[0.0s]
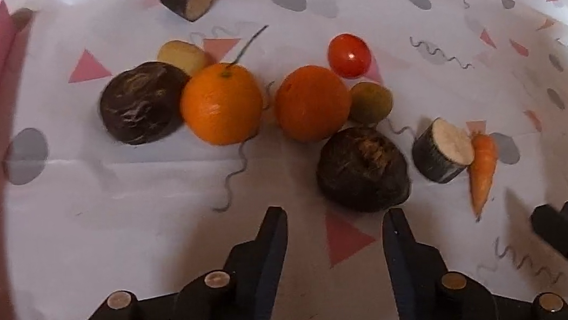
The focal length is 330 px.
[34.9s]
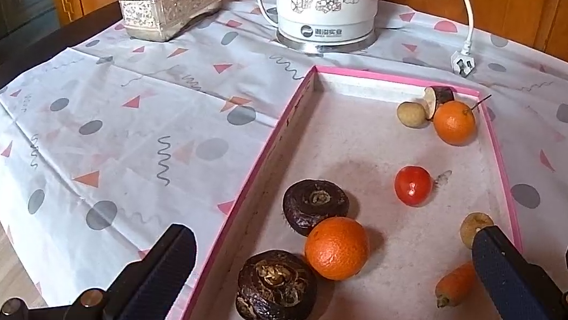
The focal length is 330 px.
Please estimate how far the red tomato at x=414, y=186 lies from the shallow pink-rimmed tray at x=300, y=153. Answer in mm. Around 102 mm, point to point.
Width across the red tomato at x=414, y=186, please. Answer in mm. I'd estimate 29 mm.
